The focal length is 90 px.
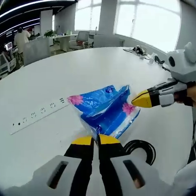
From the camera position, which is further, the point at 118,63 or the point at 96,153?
the point at 118,63

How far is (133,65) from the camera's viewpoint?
631mm

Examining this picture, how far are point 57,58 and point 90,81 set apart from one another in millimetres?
419

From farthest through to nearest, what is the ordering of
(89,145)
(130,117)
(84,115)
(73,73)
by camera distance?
(73,73) > (130,117) > (84,115) > (89,145)

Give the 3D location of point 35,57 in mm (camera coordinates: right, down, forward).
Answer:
(-935, -605, 943)

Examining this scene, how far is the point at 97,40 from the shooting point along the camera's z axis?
3.613 feet

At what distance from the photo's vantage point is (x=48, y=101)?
287 mm

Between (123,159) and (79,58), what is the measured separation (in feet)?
2.198

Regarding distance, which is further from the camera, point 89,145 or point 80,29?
point 80,29

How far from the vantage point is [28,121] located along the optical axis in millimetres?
213

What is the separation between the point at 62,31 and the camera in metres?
3.772

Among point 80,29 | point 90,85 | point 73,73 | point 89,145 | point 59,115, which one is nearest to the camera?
point 89,145

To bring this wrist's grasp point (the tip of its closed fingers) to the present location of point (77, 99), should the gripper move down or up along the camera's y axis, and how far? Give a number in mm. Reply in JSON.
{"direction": "up", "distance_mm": 47}

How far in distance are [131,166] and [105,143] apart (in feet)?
0.142

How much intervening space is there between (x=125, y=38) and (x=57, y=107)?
2.398 meters

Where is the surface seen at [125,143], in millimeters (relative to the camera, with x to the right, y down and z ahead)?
(79, 130, 213)

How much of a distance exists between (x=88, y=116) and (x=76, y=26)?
446.3cm

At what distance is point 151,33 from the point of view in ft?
4.178

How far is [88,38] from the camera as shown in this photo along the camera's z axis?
225.4 cm

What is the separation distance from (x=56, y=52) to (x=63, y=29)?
2083 mm

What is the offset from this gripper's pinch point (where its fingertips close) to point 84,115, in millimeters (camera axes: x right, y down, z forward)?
(-15, -23, 0)

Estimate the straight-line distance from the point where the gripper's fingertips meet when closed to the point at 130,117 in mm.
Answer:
75

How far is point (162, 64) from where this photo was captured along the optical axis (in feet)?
2.852

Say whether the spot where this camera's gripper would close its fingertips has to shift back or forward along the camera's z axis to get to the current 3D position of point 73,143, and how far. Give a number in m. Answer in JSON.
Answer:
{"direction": "back", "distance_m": 0.040}

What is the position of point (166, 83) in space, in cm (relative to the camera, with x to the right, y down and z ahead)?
(16.3, -3.5, 15.7)

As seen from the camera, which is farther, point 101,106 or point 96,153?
point 96,153

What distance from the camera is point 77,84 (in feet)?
1.215
